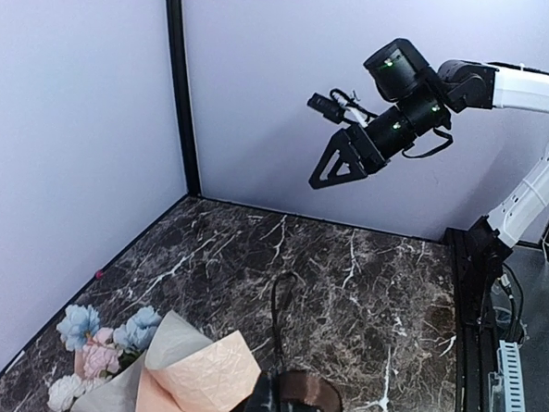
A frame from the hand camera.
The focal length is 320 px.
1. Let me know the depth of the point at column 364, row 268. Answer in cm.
62.0
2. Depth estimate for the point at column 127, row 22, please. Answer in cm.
57.7
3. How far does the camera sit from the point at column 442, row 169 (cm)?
66.9
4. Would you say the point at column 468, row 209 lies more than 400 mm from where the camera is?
Yep
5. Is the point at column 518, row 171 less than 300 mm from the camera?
Nope
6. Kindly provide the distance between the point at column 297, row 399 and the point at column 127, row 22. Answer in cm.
76.1
